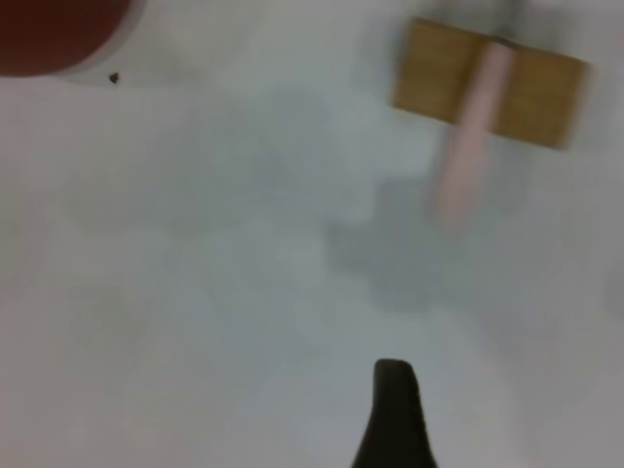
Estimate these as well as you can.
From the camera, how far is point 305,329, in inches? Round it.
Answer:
11 in.
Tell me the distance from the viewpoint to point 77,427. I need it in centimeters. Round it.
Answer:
30 cm.
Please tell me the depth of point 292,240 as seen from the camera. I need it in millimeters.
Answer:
261 mm.
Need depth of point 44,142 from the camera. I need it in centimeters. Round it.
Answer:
27 cm.
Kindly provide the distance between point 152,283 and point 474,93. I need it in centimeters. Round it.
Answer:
16 cm.
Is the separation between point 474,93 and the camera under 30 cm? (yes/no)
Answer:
Yes.
